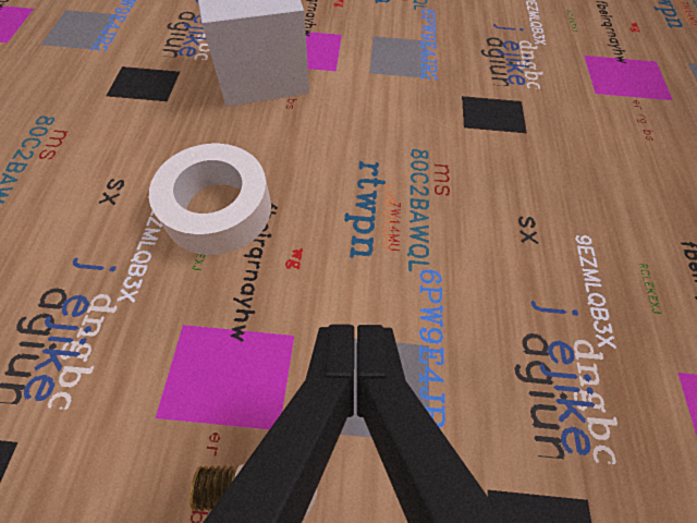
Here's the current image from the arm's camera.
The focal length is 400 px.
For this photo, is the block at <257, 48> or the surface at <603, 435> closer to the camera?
surface at <603, 435>
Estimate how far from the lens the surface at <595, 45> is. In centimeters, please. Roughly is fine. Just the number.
28
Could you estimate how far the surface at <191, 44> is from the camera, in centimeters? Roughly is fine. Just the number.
27
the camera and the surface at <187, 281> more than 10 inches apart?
No
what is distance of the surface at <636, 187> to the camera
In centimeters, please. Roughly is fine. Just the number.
22
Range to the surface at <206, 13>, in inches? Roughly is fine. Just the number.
8
